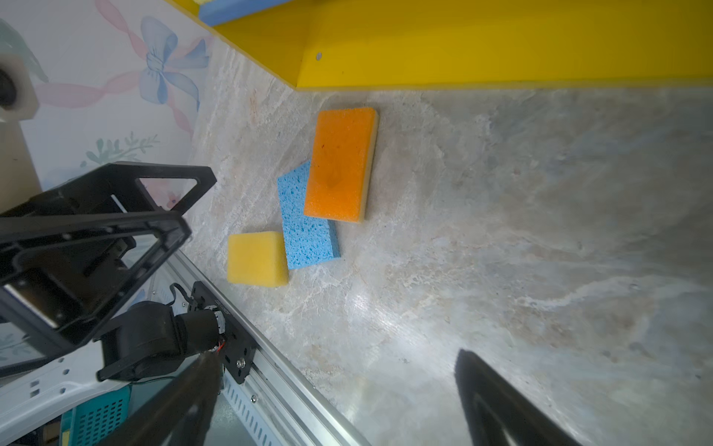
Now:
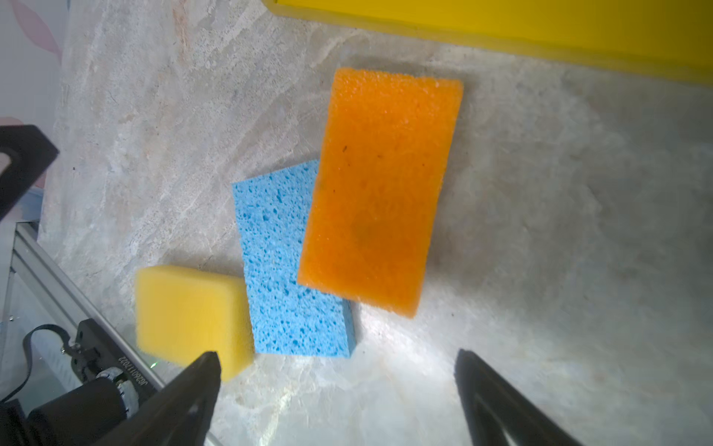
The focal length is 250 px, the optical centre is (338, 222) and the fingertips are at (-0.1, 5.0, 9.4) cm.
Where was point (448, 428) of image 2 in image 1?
[388, 293]
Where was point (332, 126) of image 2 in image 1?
[317, 137]
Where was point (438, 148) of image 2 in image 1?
[363, 137]
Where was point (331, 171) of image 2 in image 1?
[316, 158]
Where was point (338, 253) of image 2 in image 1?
[320, 196]
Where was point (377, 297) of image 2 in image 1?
[339, 213]
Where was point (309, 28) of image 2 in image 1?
[312, 95]
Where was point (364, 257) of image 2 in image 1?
[332, 195]
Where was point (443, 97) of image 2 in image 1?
[364, 115]
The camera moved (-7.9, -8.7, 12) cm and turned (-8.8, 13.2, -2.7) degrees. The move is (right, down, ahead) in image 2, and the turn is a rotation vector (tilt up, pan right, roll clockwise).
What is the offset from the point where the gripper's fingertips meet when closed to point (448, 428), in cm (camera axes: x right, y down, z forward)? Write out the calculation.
Same point in image 1: (388, 293)
Lens distortion: small
Corrected for the turn = (388, 293) rotated by (8.8, -13.2, 2.7) degrees = (327, 253)
Shift in y = 253 − 428 = -175 px
Pixels from centre = 253 − 222 = 31 px
Depth = (focal length × move down − pixels from centre × move ahead) ÷ shift = (250 × (-8.7) − 31 × 12) ÷ (-175) = (-2175 − 372) ÷ (-175) = -2547 ÷ (-175) = 14.6 cm
Right of the camera ≈ 6.5 cm
Down from the camera ≈ 11.3 cm
From the fingertips = (right, down, depth) − fingertips = (6.5, 11.3, 14.6) − (-0.1, 5.0, 9.4) = (6.6, 6.3, 5.2) cm
Between the fingers? no
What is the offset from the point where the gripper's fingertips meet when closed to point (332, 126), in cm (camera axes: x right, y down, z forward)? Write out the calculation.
Same point in image 1: (317, 137)
Lens distortion: small
Corrected for the turn = (317, 137) rotated by (8.8, -13.2, 2.7) degrees = (259, 83)
Shift in x = 259 − 332 = -73 px
Pixels from centre = 259 − 338 = -79 px
Depth = (focal length × move right − pixels from centre × move ahead) ÷ shift = (250 × (-7.9) − (-79) × 12) ÷ (-73) = (-1975 − (-948)) ÷ (-73) = -1027 ÷ (-73) = 14.1 cm
Right of the camera ≈ -0.3 cm
Down from the camera ≈ -5.1 cm
From the fingertips = (right, down, depth) − fingertips = (-0.3, -5.1, 14.1) − (-0.1, 5.0, 9.4) = (-0.2, -10.1, 4.7) cm
Between the fingers? no
